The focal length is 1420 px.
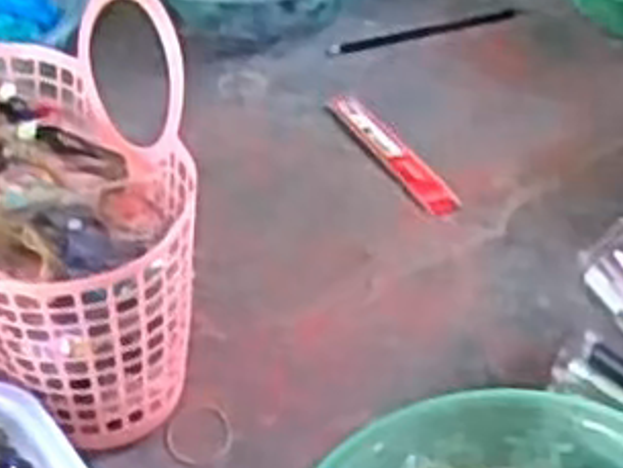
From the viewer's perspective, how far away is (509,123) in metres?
1.15

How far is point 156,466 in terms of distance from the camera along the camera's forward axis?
0.89 meters

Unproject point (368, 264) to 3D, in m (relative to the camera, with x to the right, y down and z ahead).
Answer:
(0.041, 0.022, 1.020)

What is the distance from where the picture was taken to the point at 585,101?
3.879ft

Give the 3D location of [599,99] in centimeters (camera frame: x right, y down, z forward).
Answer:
(24.2, -11.3, 118.4)

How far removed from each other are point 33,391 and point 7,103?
23.1 centimetres

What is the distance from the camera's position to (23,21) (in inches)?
50.06

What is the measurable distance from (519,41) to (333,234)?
0.33 m

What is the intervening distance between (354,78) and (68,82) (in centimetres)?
33.2

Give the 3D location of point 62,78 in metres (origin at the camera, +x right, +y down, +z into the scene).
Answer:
(-0.170, -0.106, 0.964)

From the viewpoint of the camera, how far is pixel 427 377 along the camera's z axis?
93.0 cm

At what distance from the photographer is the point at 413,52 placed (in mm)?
1253

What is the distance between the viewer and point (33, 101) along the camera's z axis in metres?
0.97

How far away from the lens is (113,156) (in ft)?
3.00

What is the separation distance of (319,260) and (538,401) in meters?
0.26

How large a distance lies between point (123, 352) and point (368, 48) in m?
0.53

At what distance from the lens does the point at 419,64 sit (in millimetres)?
1239

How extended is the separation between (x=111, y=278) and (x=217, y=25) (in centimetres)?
54.0
